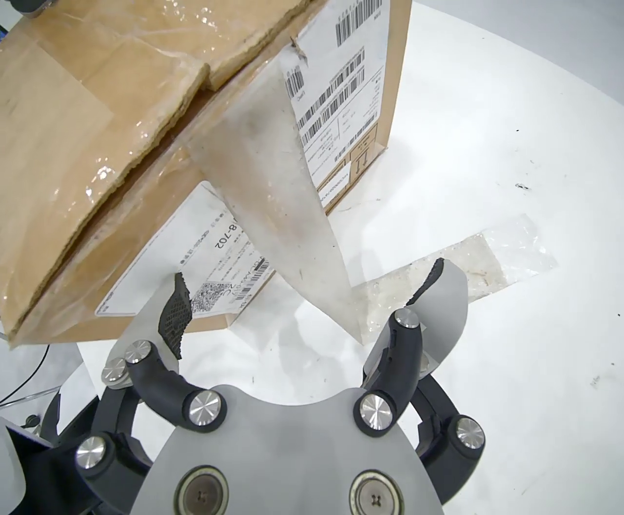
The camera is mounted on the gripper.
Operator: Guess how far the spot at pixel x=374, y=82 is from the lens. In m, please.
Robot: 0.140 meters.
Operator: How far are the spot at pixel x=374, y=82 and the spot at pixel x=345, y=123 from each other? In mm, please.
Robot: 30 millimeters.
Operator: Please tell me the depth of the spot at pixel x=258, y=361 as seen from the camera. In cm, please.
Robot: 20.8 centimeters.
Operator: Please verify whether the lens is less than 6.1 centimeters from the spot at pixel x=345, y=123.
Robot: No.
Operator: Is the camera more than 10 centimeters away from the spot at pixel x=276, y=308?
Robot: Yes.
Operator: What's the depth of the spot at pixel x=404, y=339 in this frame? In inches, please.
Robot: 2.7 inches.
